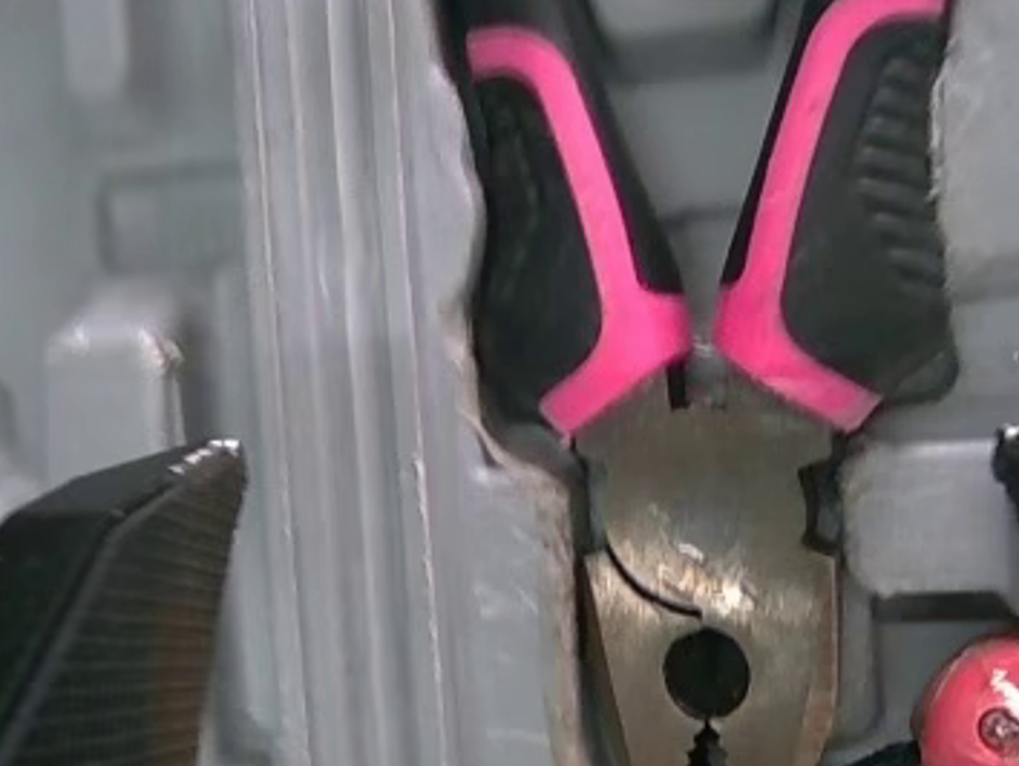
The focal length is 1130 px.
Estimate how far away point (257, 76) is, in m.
0.13
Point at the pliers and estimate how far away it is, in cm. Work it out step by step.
Position in the image: (712, 574)
Edges: (473, 299), (945, 299)
Size in the image = 945 - 473 = 472 px
Physical size ≈ 5.0 cm
Depth = focal length · physical size / size in the image = 1130 · 5.0 / 472 = 12.0 cm
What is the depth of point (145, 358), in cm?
13.5
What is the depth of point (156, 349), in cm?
13.5
